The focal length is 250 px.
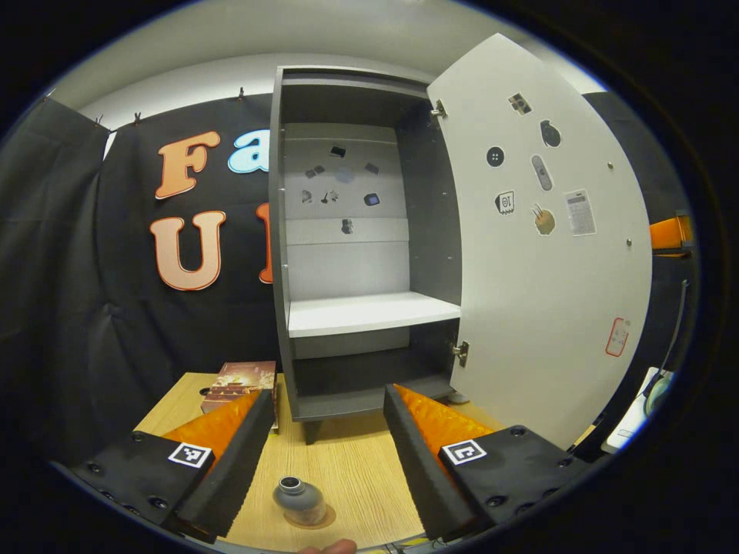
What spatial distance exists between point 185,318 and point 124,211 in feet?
1.874

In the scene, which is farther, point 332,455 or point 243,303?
point 243,303

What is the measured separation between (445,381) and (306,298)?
0.445 meters

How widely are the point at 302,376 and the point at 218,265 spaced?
1.727 feet

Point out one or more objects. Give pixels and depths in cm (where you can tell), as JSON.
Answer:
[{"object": "coaster", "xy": [327, 518]}, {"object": "wooden table", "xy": [357, 462], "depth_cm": 38.8}]

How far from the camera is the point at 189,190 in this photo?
696 millimetres

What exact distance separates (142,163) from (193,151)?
0.255 metres

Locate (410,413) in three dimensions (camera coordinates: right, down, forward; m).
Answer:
(0.024, 0.079, 0.110)

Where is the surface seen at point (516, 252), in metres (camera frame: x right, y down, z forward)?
(0.235, -0.043, 0.341)

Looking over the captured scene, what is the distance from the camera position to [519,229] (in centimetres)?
33.0

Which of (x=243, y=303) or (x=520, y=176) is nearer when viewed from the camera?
(x=520, y=176)

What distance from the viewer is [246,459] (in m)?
0.071

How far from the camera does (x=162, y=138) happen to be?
610 mm

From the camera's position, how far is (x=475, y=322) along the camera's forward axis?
44.1 cm

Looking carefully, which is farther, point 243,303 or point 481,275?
point 243,303

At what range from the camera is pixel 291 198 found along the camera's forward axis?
649mm

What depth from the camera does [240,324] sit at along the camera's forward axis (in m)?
0.784

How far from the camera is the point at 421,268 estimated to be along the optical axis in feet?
2.245
